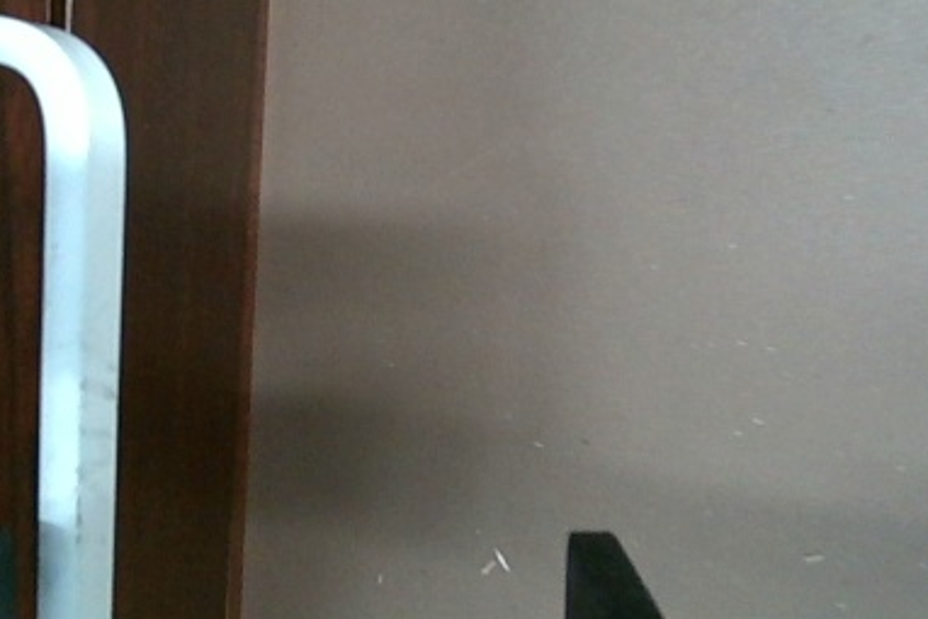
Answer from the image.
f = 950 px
The handle is on the left or the right of the end effector?

left

From the end effector's own viewpoint, up or down to point at the handle?

up

Distance of the handle from the lens in cm? Leave out the unit.

14.1

